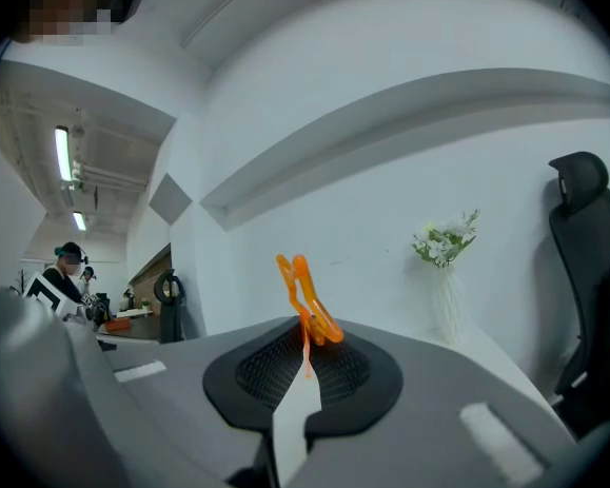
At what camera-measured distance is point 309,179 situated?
0.60m

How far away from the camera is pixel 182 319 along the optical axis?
2.461ft

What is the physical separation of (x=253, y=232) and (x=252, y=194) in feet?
0.64

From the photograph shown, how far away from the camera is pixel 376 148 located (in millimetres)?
482

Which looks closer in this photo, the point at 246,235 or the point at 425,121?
the point at 425,121

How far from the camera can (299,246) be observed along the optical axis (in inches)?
24.21

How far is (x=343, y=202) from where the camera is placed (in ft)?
1.76

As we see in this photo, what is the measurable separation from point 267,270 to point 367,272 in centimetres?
41.8

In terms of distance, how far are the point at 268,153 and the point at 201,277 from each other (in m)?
0.62

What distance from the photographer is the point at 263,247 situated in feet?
2.31

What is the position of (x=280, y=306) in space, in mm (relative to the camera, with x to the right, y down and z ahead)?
(-102, 264, 646)

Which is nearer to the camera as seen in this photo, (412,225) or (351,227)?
(412,225)

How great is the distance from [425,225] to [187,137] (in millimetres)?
1256

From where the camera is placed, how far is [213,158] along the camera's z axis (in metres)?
0.69

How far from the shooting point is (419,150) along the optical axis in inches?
16.20

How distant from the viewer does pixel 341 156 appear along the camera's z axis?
1.781 feet

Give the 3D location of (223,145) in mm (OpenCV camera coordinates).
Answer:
(-397, -477, 653)

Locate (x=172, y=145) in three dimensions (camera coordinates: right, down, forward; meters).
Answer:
(-0.728, -0.532, 0.634)

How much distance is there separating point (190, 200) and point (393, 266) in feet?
3.14

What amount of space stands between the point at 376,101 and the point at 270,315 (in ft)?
2.95

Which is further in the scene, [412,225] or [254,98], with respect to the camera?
[254,98]
